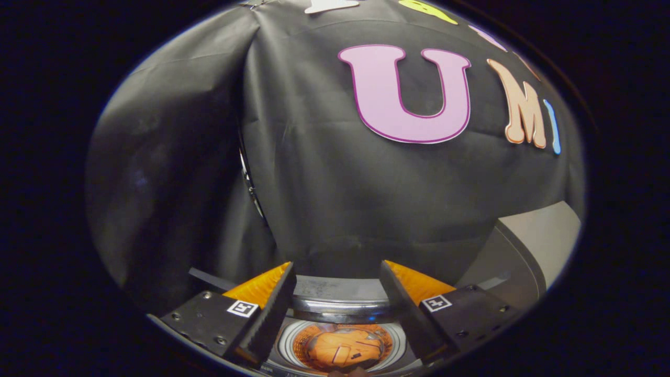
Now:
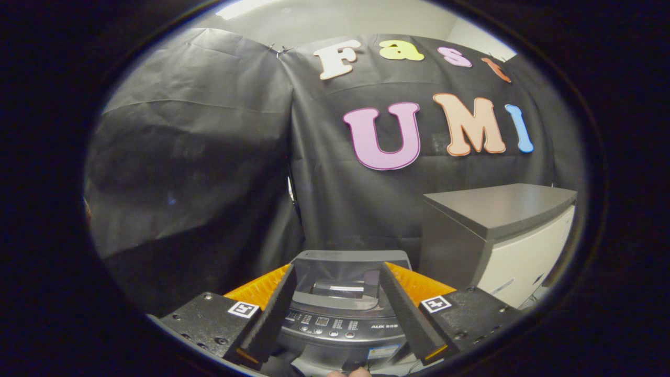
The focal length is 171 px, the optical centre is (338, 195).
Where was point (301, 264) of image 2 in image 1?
hidden
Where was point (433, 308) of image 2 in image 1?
on the gripper
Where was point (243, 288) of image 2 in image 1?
on the gripper
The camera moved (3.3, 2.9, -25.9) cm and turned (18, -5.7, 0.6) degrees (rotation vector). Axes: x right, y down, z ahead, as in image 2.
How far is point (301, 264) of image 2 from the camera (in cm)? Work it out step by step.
Match in image 1: hidden, so can't triangulate
Depth by eye ≈ 48.8 cm
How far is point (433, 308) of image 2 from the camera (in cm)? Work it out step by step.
Match in image 1: it moves with the camera, so can't triangulate
Depth by eye ≈ 5.9 cm
